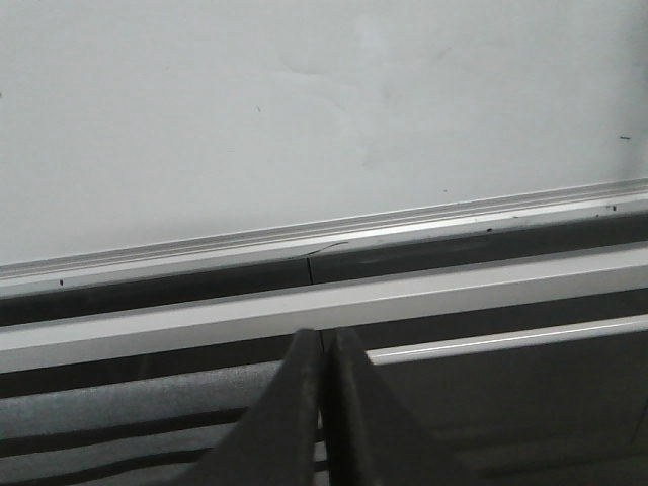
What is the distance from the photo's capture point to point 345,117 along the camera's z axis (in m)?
0.220

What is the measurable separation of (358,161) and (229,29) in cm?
8.0

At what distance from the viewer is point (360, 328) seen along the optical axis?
1.006ft

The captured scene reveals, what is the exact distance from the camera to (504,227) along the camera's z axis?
0.857ft

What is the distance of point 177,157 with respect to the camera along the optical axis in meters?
0.226

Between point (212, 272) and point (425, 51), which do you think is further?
point (212, 272)

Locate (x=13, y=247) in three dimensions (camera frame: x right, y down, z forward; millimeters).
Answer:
(-154, 12, 249)

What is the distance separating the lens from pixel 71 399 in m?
0.313

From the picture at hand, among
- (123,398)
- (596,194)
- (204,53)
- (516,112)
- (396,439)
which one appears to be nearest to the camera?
(396,439)

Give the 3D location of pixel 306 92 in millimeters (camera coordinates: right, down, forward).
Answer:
(-8, -55, 212)

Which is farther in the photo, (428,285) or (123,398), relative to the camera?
(123,398)

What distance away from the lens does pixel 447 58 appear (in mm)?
208

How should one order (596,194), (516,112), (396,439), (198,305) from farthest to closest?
1. (198,305)
2. (596,194)
3. (516,112)
4. (396,439)

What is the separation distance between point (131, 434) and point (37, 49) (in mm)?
249

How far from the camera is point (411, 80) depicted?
0.213 meters

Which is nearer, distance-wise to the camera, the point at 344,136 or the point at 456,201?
the point at 344,136

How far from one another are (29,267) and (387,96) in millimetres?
199

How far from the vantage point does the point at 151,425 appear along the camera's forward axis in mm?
329

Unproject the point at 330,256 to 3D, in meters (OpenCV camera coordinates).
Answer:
(0.003, 0.018, 0.266)

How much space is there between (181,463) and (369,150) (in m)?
0.267

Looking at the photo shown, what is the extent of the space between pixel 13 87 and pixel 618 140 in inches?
10.42

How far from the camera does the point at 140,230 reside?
24.8cm

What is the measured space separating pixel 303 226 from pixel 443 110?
0.088 meters
